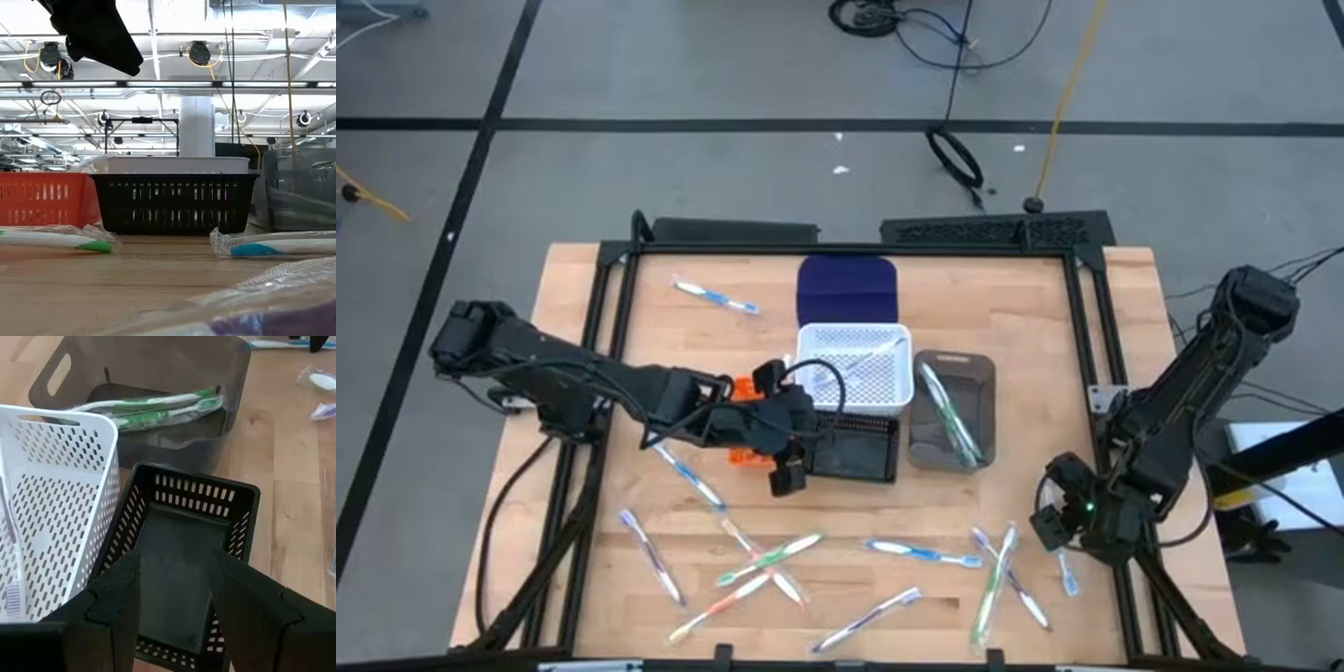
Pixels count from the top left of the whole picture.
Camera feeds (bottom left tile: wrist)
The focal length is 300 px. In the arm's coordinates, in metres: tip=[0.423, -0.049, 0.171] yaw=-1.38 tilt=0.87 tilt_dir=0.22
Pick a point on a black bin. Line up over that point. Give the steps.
Black bin: pixel (185, 546)
Spot straight below the gripper: (164, 628)
Offset right in the image ≈ 0.022 m
Offset up in the image ≈ 0.073 m
Image right, in the arm's axes = (cos(yaw), sin(yaw)) = (cos(-1.38), sin(-1.38)) = (0.190, -0.982)
Image up, in the arm's axes = (-sin(yaw), cos(yaw)) = (0.982, 0.190)
Move = offset right × image right + offset up × image up = 0.022 × (0.190, -0.982) + 0.073 × (0.982, 0.190) = (0.076, -0.008) m
Goal = tip + move = (0.423, -0.049) + (0.076, -0.008) = (0.499, -0.057) m
Length of the move = √(0.076² + (-0.008)²) = 0.076 m
Already lined up (within 0.02 m)? 0.076 ≥ 0.02, so no
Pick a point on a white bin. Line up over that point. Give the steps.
White bin: pixel (4, 513)
Spot straight below the gripper: (164, 628)
Offset right in the image ≈ -0.142 m
Offset up in the image ≈ 0.089 m
Image right, in the arm's axes = (cos(yaw), sin(yaw)) = (cos(-1.38), sin(-1.38)) = (0.190, -0.982)
Image up, in the arm's axes = (-sin(yaw), cos(yaw)) = (0.982, 0.190)
Move = offset right × image right + offset up × image up = -0.142 × (0.190, -0.982) + 0.089 × (0.982, 0.190) = (0.060, 0.156) m
Goal = tip + move = (0.423, -0.049) + (0.060, 0.156) = (0.483, 0.107) m
Length of the move = √(0.060² + 0.156²) = 0.167 m
Already lined up (within 0.02 m)? 0.167 ≥ 0.02, so no
